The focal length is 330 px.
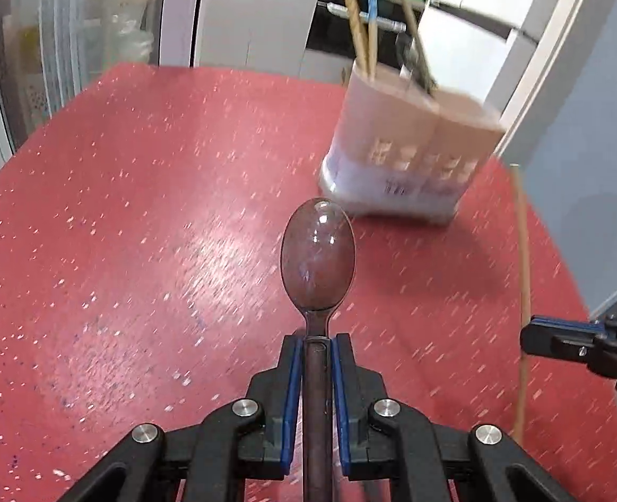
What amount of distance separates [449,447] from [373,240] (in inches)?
9.40

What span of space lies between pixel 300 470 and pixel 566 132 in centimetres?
67.8

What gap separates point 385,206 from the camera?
11.99 inches

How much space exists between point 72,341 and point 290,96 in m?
0.448

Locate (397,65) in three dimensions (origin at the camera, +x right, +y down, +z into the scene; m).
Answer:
(0.524, -1.115, 1.691)

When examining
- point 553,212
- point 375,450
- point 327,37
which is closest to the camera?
point 375,450

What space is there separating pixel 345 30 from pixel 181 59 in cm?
146.1

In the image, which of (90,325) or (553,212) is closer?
(90,325)

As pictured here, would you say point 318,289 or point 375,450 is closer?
point 375,450

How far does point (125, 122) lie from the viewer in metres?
0.351

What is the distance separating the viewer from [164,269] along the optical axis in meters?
0.229

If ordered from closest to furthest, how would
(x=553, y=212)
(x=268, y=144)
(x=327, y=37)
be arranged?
(x=268, y=144), (x=553, y=212), (x=327, y=37)

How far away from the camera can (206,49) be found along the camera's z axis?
1709 millimetres

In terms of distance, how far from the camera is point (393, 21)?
4.855 feet

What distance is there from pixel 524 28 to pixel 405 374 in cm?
70.1

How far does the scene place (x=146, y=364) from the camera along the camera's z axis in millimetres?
180

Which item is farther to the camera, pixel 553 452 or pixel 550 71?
pixel 550 71

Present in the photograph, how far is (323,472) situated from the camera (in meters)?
0.082

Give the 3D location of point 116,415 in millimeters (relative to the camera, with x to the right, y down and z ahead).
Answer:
(-116, 97, 154)

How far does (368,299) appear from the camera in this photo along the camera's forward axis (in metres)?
0.249

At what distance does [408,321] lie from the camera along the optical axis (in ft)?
0.797

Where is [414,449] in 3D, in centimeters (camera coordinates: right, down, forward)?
(2.3, 4.4, 6.1)

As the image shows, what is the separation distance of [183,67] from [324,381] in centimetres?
60.4
